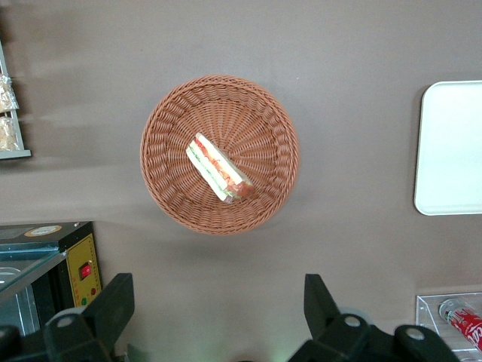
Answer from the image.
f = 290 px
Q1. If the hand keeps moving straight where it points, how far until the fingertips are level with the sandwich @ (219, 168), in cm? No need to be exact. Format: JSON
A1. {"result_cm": 34}

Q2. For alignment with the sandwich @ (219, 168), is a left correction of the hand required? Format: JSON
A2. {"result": true}

